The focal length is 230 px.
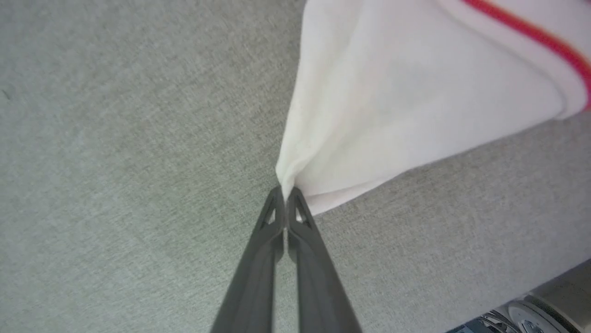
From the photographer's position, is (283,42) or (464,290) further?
(464,290)

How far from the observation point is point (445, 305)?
0.380 ft

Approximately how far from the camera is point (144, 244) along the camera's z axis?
10.8 cm

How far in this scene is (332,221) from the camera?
0.112 meters

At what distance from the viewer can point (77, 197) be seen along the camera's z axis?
0.108 meters

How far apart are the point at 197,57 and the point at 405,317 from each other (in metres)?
0.163

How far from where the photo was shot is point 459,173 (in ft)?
0.343

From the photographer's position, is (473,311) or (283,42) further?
(473,311)

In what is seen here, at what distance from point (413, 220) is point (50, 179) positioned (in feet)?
0.592

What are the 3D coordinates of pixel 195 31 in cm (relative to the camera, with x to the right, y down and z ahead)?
(-4.0, -5.3, 9.2)

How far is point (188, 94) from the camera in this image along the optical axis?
3.76 inches

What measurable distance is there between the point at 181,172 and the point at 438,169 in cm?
11.7

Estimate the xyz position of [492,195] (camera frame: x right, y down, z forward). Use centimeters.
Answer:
(9.5, 1.6, 10.5)

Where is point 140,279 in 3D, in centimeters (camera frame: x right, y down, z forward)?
(-7.6, 5.9, 11.1)

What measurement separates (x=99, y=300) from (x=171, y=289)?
0.045 m

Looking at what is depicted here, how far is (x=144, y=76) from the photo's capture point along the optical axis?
0.315ft

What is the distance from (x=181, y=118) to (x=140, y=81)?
2.4 centimetres

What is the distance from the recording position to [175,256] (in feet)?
0.351

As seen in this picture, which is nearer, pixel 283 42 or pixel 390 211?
pixel 283 42

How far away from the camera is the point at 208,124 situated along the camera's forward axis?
0.317ft

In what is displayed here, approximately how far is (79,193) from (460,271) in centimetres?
19.4
